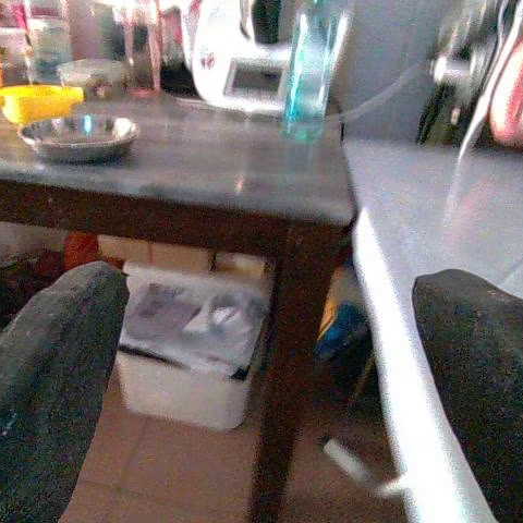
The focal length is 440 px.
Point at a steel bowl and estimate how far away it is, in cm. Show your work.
Position in the image: (64, 147)
Edges: (21, 138), (135, 138)
Apparent span = 135 - 21 = 114 px
Real span ≈ 14.1 cm
Depth = focal length × real span / apparent span = 440 × 14.1 / 114 = 54.4 cm
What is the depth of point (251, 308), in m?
1.022
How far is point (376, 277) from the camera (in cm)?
34.0
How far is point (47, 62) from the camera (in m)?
0.938
